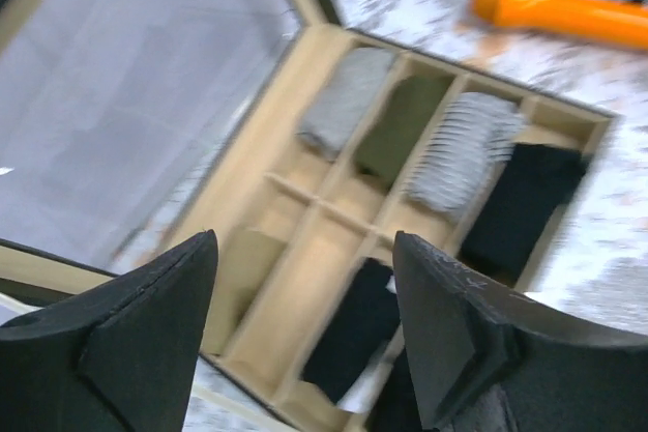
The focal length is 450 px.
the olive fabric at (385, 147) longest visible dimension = 10 cm
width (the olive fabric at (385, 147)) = 4 cm
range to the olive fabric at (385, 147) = 39 cm
